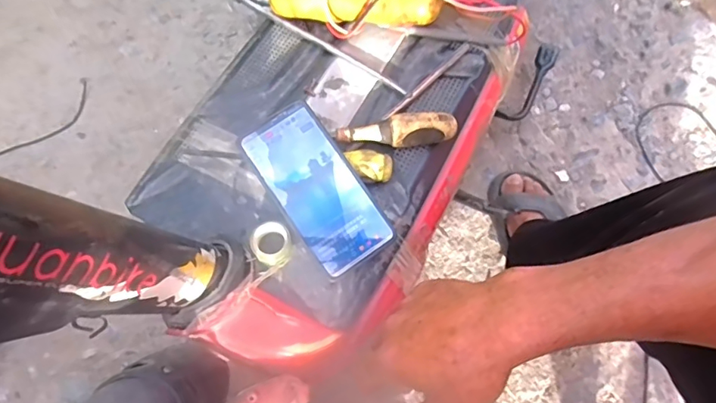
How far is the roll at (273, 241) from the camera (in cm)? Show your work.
Edges: (270, 221), (270, 266)
Physical span across the view ≈ 4.1 cm
Span in pixels = 266 − 221 = 45 px
Focal length ≈ 500 px
Depth = focal length × physical span ÷ span in pixels = 500 × 4.1 ÷ 45 = 45.6 cm
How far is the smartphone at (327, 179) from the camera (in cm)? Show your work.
Edges: (268, 120), (364, 260)
Physical span across the view ≈ 15.5 cm
Span in pixels = √((364 − 268)² + (260 − 120)²) = 170 px
Depth = focal length × physical span ÷ span in pixels = 500 × 15.5 ÷ 170 = 45.6 cm
